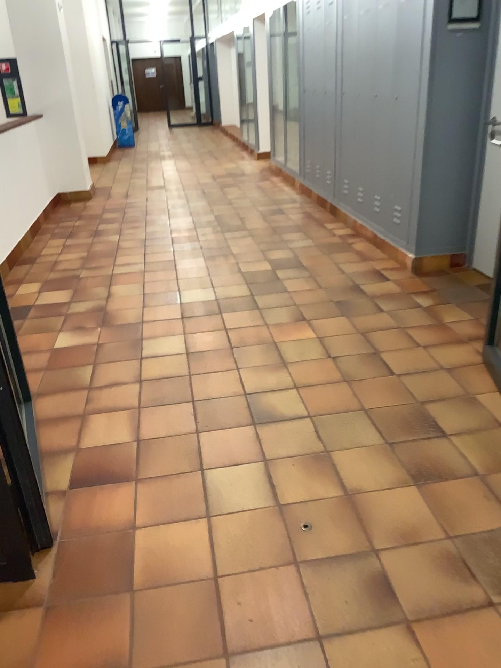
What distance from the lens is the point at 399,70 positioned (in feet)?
12.8

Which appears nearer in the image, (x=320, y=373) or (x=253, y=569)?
(x=253, y=569)

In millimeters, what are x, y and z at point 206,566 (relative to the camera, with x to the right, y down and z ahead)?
(-132, 731, 1702)

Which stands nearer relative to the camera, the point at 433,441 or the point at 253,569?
the point at 253,569

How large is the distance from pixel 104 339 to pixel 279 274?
1.46 metres

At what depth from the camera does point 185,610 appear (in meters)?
1.57

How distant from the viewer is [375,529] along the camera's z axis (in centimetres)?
180

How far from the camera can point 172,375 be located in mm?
2783

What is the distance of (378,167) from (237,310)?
6.06 feet

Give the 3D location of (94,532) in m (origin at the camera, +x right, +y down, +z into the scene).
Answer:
(-0.52, 0.68, 1.86)

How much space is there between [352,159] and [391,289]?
1669 mm

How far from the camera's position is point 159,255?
4641mm

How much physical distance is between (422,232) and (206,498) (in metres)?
2.68

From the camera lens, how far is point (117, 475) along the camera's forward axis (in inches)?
83.3

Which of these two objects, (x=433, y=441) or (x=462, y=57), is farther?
(x=462, y=57)

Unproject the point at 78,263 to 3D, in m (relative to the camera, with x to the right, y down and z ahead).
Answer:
(-1.40, -0.52, 4.56)

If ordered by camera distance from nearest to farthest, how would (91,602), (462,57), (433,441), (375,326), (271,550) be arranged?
(91,602), (271,550), (433,441), (375,326), (462,57)

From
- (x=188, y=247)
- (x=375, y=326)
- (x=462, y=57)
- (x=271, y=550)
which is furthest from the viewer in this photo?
(x=188, y=247)

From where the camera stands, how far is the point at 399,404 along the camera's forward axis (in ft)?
8.09

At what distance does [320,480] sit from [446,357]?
1.16 m

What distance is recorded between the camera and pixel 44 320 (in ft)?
11.5

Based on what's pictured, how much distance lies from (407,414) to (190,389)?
1.00 m

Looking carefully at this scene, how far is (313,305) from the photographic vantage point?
3549 mm
